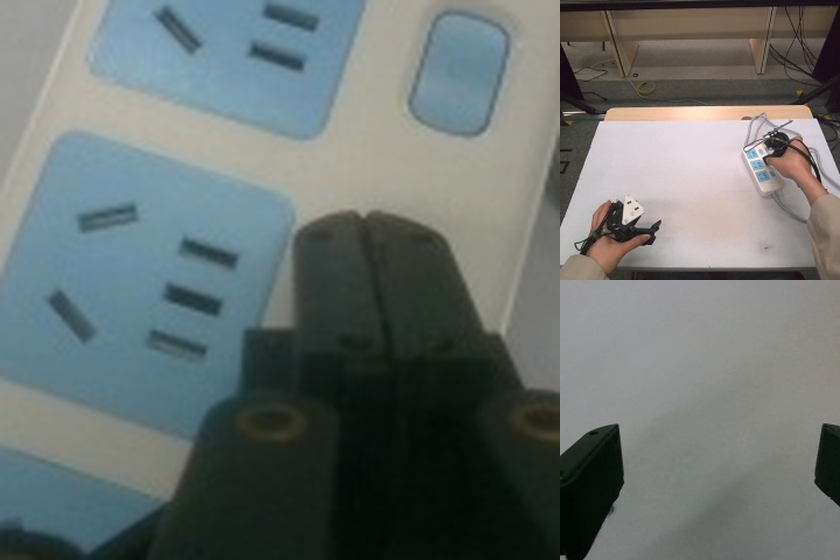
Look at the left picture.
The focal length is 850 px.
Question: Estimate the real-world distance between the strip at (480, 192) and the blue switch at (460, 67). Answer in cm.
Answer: The Euclidean distance from the strip at (480, 192) to the blue switch at (460, 67) measures 1.8 cm.

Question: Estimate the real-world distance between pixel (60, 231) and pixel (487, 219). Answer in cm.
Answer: The Euclidean distance from pixel (60, 231) to pixel (487, 219) measures 5.7 cm.

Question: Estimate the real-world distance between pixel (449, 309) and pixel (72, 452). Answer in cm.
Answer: The Euclidean distance from pixel (449, 309) to pixel (72, 452) measures 5.4 cm.

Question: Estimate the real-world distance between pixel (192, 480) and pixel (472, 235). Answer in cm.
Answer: The Euclidean distance from pixel (192, 480) to pixel (472, 235) measures 6.2 cm.

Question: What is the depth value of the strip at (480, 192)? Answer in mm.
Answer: The depth of the strip at (480, 192) is 115 mm.

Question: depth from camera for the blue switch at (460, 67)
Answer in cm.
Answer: Relative to the camera, the blue switch at (460, 67) sits at a depth of 11.7 cm.

